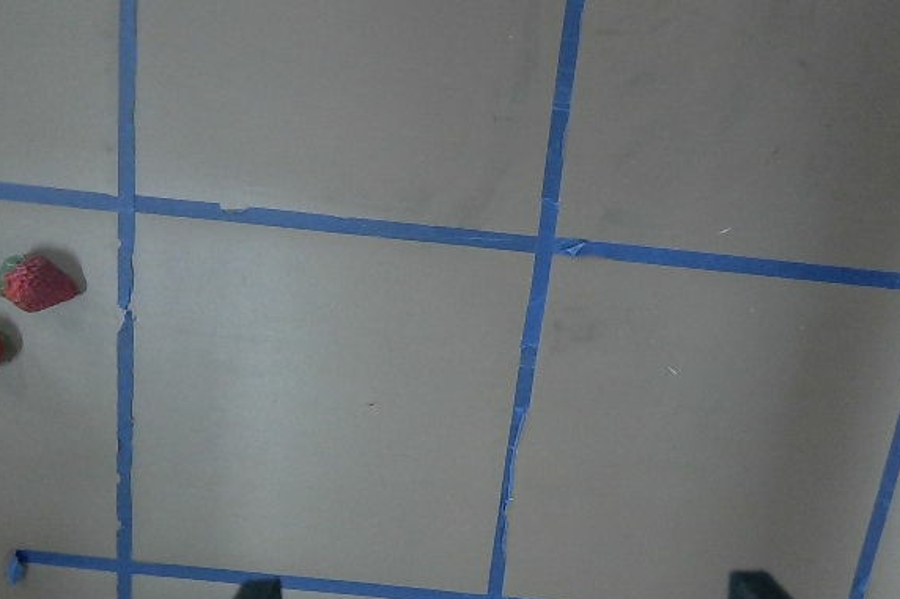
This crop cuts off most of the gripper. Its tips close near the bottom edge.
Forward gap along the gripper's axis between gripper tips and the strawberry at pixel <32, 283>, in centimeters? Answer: 24.9 centimeters
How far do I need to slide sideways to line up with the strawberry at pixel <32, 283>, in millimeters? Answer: left: 244 millimeters
